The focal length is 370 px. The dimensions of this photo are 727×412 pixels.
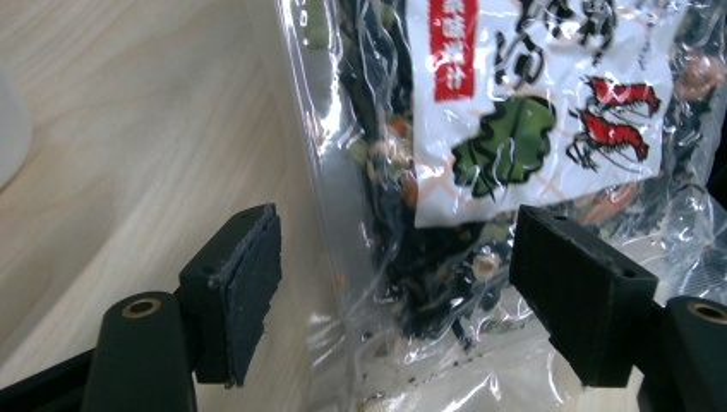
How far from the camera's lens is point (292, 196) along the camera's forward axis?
0.435 ft

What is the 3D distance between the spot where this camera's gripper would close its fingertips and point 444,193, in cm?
2.0

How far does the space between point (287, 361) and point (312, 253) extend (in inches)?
1.39

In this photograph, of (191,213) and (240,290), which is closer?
(240,290)

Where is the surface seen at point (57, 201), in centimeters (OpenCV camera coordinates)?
(-8.9, -0.1, 10.7)

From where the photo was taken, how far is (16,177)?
0.345ft

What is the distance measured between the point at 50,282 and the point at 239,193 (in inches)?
2.21

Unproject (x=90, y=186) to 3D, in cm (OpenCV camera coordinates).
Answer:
(-8.2, -0.6, 11.1)

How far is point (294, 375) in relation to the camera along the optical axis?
11.4 centimetres

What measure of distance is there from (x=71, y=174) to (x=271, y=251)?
71 millimetres

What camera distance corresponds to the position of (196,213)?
119mm

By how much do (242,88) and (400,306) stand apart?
0.097 metres

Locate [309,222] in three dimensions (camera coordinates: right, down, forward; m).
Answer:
(-0.019, 0.006, 0.132)

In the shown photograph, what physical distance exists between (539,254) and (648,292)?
0.079ft

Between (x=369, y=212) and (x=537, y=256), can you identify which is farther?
(x=369, y=212)

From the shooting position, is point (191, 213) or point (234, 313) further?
point (191, 213)

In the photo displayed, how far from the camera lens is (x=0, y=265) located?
98 mm

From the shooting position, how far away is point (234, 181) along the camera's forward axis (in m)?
0.127

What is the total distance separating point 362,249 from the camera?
0.118m

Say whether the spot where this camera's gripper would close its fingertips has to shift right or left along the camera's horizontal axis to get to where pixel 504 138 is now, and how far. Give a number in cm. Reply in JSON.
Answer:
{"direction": "right", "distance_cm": 3.6}

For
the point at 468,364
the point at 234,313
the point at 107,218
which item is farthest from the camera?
the point at 468,364

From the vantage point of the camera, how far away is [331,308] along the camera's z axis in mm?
125

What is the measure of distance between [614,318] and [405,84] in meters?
0.079

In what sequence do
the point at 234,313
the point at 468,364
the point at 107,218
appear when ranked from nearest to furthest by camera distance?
the point at 234,313 < the point at 107,218 < the point at 468,364

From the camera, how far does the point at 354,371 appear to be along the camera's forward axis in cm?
12.0

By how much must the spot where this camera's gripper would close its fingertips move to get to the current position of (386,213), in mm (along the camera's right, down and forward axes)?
(-2, -5, 2)

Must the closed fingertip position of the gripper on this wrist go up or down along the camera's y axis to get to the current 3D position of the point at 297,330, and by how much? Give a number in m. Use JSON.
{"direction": "down", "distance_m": 0.032}
